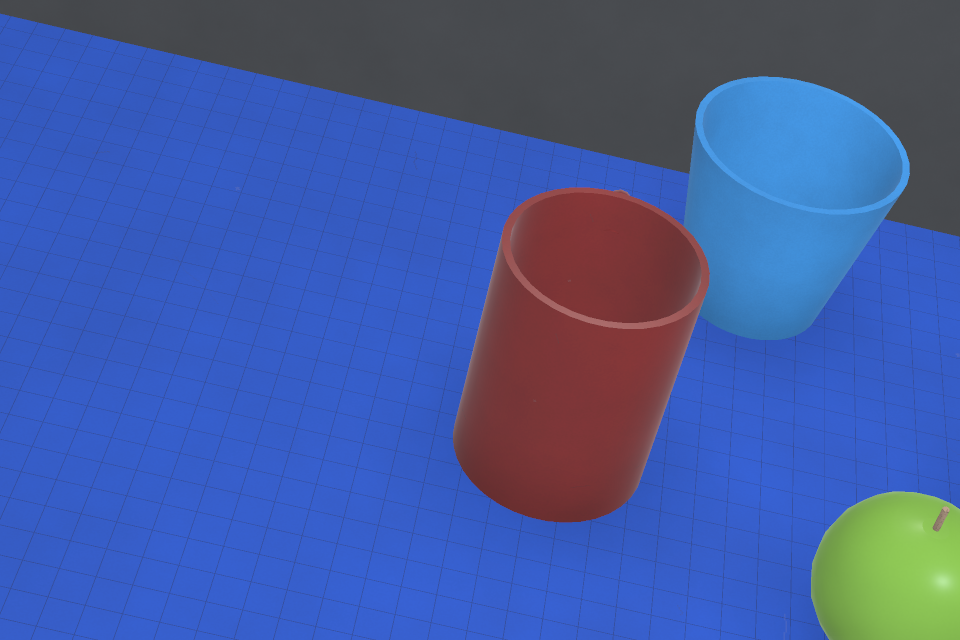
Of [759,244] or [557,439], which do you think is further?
[759,244]

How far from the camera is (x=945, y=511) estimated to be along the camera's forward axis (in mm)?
655

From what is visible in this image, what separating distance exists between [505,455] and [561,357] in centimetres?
5.7

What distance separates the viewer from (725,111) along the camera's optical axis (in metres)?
0.809

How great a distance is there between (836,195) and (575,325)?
220 mm

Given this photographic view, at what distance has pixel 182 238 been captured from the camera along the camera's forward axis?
79.5cm

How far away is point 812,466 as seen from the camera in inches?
30.08

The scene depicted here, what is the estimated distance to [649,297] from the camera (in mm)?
722

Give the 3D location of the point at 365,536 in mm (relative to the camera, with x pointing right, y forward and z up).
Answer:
(-41, 695, -78)

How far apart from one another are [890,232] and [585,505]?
255 millimetres

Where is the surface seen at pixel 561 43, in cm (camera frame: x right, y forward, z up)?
(4.6, 108.0, 15.5)

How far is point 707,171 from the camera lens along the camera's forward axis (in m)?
0.770

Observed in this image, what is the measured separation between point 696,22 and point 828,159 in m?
0.255

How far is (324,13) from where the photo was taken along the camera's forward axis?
1089mm

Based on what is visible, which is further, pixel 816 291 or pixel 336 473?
pixel 816 291

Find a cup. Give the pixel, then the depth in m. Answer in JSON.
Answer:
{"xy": [793, 162], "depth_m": 0.833}

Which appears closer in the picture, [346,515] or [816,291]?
[346,515]

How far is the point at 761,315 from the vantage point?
0.802 metres
